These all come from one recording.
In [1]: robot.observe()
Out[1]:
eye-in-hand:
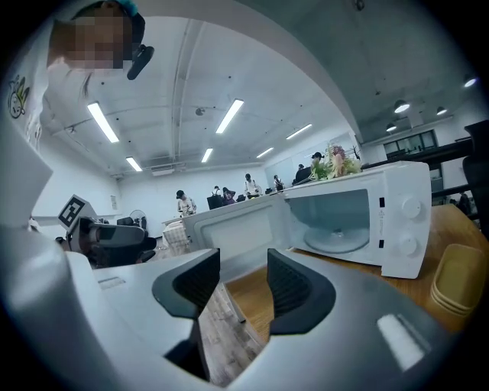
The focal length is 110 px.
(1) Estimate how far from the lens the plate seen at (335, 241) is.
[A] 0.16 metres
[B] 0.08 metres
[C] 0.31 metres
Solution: [C]
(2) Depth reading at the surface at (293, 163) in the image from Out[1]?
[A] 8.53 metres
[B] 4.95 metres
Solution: [B]
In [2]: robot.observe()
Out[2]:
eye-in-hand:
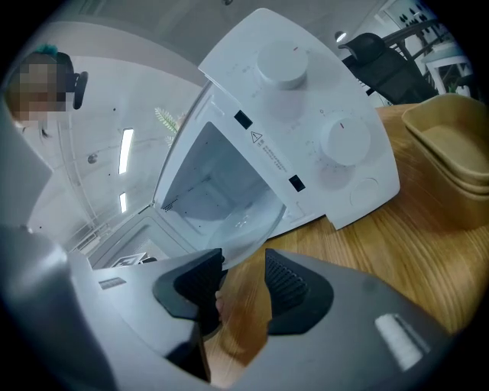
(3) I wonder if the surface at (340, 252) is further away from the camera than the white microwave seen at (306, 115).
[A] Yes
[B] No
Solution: [A]
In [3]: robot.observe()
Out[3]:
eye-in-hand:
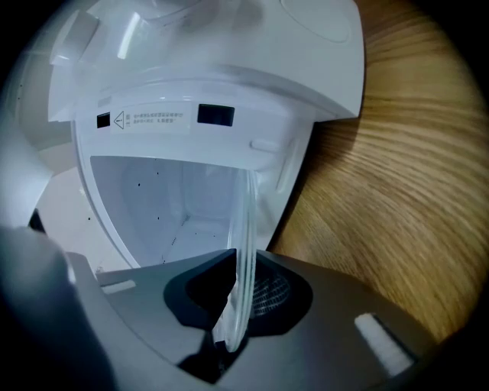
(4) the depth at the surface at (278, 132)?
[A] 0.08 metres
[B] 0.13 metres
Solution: [A]
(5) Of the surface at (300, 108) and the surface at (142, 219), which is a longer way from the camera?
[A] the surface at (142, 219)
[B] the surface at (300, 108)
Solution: [A]
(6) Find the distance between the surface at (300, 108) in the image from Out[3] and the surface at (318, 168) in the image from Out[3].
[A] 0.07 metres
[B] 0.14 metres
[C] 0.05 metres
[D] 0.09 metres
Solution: [C]
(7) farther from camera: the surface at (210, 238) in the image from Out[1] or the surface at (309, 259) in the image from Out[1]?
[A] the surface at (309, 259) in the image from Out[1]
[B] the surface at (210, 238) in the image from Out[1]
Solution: [B]
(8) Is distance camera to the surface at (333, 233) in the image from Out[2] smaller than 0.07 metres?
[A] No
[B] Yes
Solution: [A]
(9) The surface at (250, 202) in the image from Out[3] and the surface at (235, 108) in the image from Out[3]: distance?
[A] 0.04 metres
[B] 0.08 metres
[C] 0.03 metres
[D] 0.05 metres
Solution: [B]
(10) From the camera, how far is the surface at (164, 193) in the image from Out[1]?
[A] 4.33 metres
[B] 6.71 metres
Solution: [A]
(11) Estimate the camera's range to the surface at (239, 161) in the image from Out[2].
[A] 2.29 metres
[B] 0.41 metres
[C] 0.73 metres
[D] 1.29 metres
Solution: [B]
